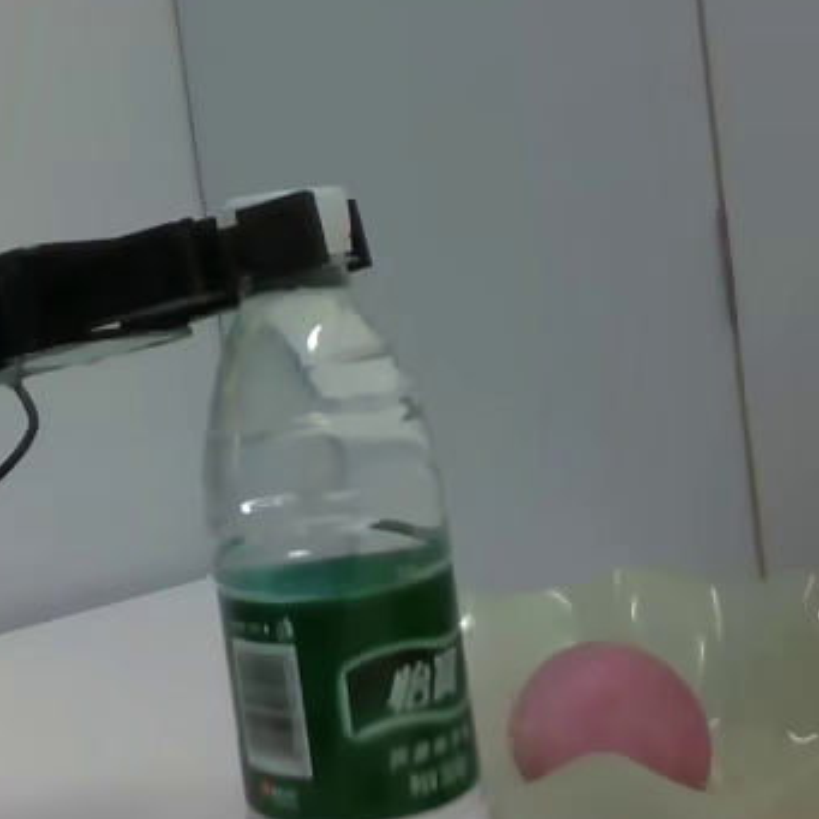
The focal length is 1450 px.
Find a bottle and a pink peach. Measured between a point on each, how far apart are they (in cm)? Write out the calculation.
Bottle: at (342, 589), depth ≈ 33.7 cm
Pink peach: at (606, 714), depth ≈ 49.4 cm
Difference in the image plane ≈ 12.7 cm
Depth difference = 49.4 - 33.7 = 15.7 cm
Distance = sqrt(difference in the image plane^2 + depth difference^2) = sqrt(12.7^2 + 15.7^2) = 20.2 cm
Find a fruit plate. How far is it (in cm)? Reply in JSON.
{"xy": [784, 623], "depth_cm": 58.4}
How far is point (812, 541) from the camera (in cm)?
59.7
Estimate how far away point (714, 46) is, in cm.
60.2
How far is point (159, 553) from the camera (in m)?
0.945
